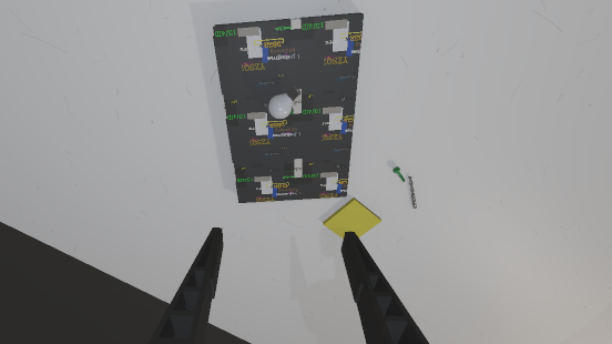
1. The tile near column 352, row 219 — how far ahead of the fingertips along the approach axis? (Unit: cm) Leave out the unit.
26.6
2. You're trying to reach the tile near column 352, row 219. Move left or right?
right
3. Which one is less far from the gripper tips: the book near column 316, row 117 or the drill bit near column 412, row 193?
book
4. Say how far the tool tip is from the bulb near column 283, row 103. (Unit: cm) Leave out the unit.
23.3
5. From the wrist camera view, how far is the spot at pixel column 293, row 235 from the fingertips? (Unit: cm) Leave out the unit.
37.1
